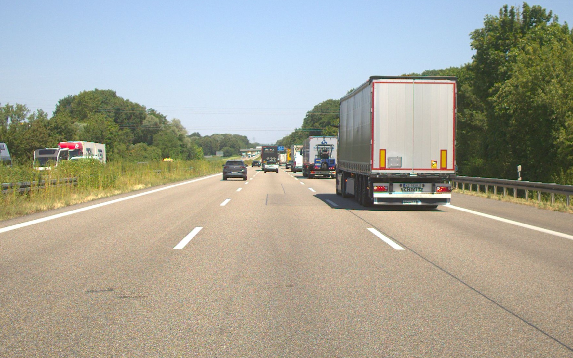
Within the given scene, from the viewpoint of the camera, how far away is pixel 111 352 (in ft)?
28.3

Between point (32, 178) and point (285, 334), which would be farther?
point (32, 178)

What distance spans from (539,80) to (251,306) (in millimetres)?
41934

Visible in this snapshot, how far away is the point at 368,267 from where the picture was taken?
1568 cm

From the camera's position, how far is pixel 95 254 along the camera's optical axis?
1733cm

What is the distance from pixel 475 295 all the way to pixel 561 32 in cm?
4723

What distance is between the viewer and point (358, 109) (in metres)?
32.0

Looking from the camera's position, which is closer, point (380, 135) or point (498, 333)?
point (498, 333)

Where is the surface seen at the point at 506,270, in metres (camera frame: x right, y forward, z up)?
(3.07, 15.58, -1.27)

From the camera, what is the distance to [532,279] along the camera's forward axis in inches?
565

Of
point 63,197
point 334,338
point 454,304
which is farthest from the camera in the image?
point 63,197

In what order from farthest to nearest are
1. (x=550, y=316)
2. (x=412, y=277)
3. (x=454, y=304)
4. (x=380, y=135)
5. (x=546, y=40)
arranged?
(x=546, y=40) > (x=380, y=135) > (x=412, y=277) > (x=454, y=304) > (x=550, y=316)

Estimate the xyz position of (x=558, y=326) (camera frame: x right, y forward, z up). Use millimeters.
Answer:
(2500, 10261, -1349)

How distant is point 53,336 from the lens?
31.2 feet

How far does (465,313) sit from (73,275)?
5581 millimetres

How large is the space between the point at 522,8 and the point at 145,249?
46629mm

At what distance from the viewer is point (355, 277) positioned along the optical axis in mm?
14433

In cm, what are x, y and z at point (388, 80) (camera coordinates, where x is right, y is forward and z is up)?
(293, 3201, 282)

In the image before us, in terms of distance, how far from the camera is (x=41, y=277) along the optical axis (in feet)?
46.2

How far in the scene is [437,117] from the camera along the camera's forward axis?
31985mm

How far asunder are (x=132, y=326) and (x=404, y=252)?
8783mm

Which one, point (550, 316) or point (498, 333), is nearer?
point (498, 333)

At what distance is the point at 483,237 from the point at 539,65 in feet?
108
